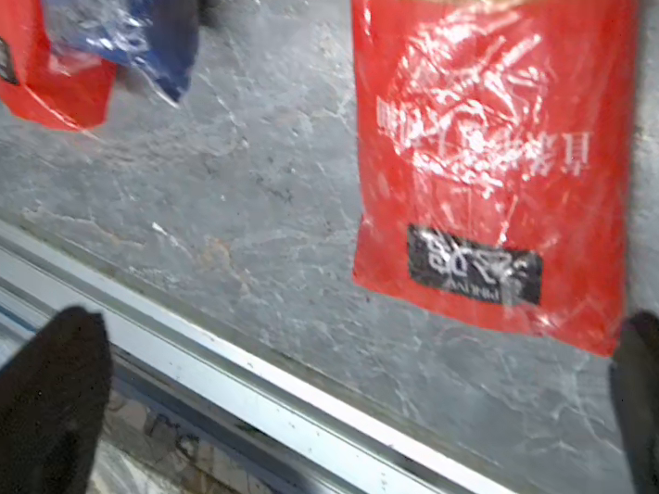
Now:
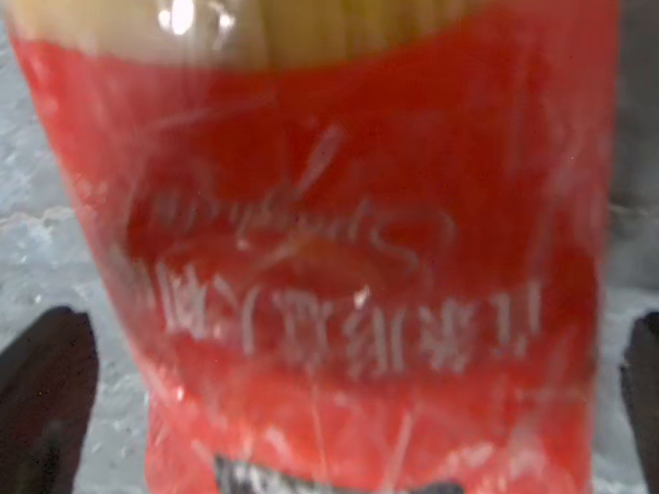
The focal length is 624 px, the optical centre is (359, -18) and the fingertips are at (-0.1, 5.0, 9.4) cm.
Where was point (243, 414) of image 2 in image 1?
[430, 196]
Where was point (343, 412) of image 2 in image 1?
[483, 192]
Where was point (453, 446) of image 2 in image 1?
[538, 226]
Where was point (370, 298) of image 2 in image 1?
[504, 127]
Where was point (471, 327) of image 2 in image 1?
[552, 149]
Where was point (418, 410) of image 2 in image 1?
[521, 195]
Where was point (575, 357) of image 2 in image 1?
[609, 192]
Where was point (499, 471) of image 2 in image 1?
[562, 255]
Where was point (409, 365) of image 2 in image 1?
[519, 166]
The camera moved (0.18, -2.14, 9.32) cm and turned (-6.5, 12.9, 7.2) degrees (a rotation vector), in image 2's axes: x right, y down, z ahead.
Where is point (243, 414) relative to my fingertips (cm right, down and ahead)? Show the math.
In image 1: (430, 196)
Lens distortion: small
With the camera's turn undone = (430, 196) rotated by (6.5, -12.9, -7.2) degrees = (310, 117)
Shift in y = 117 - 414 = -297 px
Pixels from centre = 117 - (-18) = 135 px
Depth = (focal length · move down - pixels from centre · move ahead) / shift = (624 · (-2.14) - 135 · 9.32) / (-297) = (-1335.36 - 1258.2) / (-297) = -2593.56 / (-297) = 8.7 cm
Right of the camera ≈ -1.6 cm
Down from the camera ≈ 5.7 cm
Offset = (right, down, depth) - fingertips = (-1.6, 5.7, 8.7) - (-0.1, 5.0, 9.4) = (-1.5, 0.7, -0.7) cm
Would closing now pinch that exact spot? yes
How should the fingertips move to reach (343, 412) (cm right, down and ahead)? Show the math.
In image 1: (483, 192)
Lens distortion: small
With the camera's turn undone = (483, 192) rotated by (6.5, -12.9, -7.2) degrees = (359, 104)
Shift in y = 104 - 412 = -308 px
Pixels from centre = 104 - (-18) = 122 px
Depth = (focal length · move down - pixels from centre · move ahead) / shift = (624 · (-2.14) - 122 · 9.32) / (-308) = (-1335.36 - 1137.04) / (-308) = -2472.4 / (-308) = 8.0 cm
Right of the camera ≈ -0.2 cm
Down from the camera ≈ 5.2 cm
Offset = (right, down, depth) - fingertips = (-0.2, 5.2, 8.0) - (-0.1, 5.0, 9.4) = (-0.1, 0.2, -1.4) cm
Would closing now pinch that exact spot? yes
